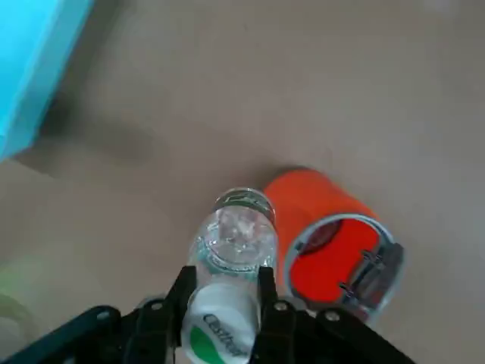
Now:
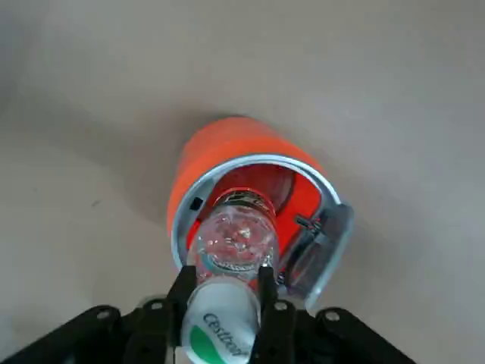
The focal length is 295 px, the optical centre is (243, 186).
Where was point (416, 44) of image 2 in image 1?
[433, 109]
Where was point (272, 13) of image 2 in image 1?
[326, 93]
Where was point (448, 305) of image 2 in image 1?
[464, 310]
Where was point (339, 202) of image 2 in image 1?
[393, 241]
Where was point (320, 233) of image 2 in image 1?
[381, 263]
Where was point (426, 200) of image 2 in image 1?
[443, 225]
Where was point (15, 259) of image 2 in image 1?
[127, 278]
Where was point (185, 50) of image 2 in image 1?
[262, 122]
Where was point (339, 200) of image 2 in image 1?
[393, 240]
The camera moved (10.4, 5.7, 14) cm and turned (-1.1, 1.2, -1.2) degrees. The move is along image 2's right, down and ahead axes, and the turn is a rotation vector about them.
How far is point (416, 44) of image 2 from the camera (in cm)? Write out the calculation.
Match in image 1: (433, 109)
Lens distortion: small
Without the rotation = (433, 109) rotated by (1.1, -1.2, 1.2) degrees = (427, 108)
Parallax in y = 108 − 44 = 64 px
Pixels from centre = 108 − 186 = -78 px
Depth = (focal length × move down − pixels from centre × move ahead) / parallax = (295 × 5.7 − (-78) × 14) / 64 = (1681.5 − (-1092)) / 64 = 2773.5 / 64 = 43.3 cm
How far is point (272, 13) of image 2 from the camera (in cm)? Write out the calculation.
Match in image 1: (326, 93)
Lens distortion: small
Without the rotation = (326, 93) rotated by (1.1, -1.2, 1.2) degrees = (322, 89)
Parallax in y = 89 − 13 = 76 px
Pixels from centre = 89 − 186 = -97 px
Depth = (focal length × move down − pixels from centre × move ahead) / parallax = (295 × 5.7 − (-97) × 14) / 76 = (1681.5 − (-1358)) / 76 = 3039.5 / 76 = 40.0 cm
